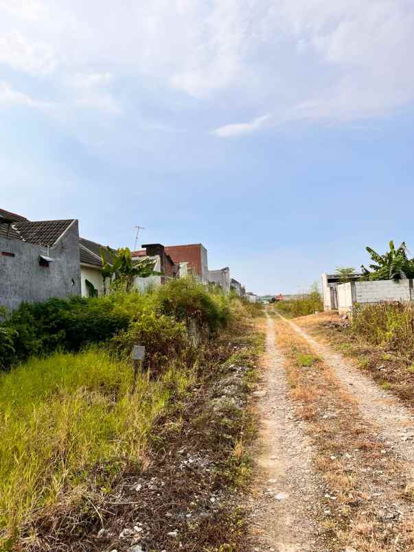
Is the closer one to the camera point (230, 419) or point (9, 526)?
point (9, 526)

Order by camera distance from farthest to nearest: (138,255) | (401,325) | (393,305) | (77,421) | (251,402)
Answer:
(138,255) → (393,305) → (401,325) → (251,402) → (77,421)

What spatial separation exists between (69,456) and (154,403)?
6.98 feet

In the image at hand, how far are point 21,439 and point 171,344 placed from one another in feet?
18.9

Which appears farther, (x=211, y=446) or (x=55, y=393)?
(x=55, y=393)

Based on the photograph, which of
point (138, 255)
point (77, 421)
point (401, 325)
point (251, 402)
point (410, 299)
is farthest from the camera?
point (138, 255)

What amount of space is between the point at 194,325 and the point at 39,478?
9128 millimetres

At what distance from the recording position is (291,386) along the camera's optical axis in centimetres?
741

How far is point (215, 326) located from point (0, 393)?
31.2 ft

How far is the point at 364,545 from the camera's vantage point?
8.68 feet

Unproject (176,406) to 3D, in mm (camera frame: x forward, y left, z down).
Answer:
(6090, 517, 2236)

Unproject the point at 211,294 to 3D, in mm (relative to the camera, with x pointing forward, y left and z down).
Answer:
(15492, -209, 821)

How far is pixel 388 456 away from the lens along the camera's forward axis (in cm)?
405

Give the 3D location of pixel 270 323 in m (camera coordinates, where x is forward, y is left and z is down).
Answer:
(25.05, -4.49, 3.36)

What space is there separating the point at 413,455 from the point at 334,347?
820cm

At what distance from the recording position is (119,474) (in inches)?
145

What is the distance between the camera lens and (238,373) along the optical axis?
8.91m

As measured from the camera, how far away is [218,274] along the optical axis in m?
50.1

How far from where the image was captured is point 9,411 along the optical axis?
480cm

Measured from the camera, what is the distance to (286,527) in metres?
2.96

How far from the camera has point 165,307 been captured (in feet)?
39.3

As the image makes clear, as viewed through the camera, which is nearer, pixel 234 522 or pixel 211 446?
pixel 234 522

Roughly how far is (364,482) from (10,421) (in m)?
4.18
